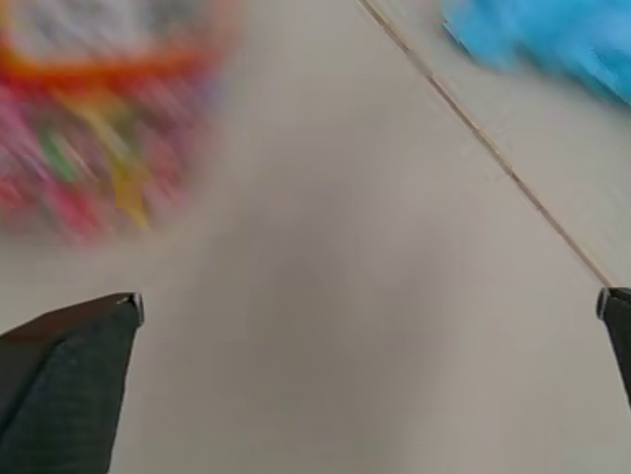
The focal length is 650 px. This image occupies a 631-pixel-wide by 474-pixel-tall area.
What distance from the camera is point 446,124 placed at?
336 millimetres

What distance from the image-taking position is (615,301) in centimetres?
9.9

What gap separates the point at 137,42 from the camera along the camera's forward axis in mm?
175

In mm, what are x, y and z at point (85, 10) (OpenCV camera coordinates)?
(-56, -55, 163)

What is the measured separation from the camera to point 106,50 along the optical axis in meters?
0.174

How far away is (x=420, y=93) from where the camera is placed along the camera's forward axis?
0.351 meters

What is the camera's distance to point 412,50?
0.379 metres

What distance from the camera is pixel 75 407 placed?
0.077 m

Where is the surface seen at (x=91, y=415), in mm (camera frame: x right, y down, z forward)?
(-28, 22, 82)

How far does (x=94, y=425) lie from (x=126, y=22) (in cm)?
11.8

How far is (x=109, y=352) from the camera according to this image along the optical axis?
9.1 centimetres

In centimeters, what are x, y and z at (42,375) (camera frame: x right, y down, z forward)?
(-2.9, 1.5, 7.0)

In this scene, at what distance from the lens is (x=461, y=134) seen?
1.092 ft
